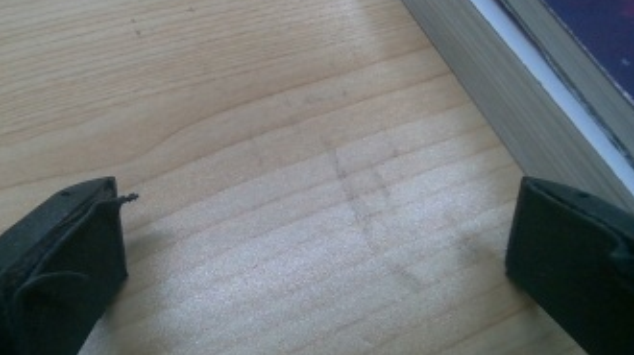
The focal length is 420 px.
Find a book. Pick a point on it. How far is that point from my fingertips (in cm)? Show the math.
Where the fingertips would meet: at (304, 198), depth ≈ 11.4 cm
Book: at (581, 141), depth ≈ 9.0 cm
Ahead = object depth − fingertip depth = 9.0 − 11.4 = -2.4 cm
Right of the fingertips ≈ 5.9 cm
Down from the fingertips ≈ -1.4 cm
Straight-line distance = √(ahead² + right² + down²) = √((-2.4)² + 5.9² + (-1.4)²) = 6.5 cm
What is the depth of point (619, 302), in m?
0.064
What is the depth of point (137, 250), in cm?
10.2
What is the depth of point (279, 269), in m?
0.099
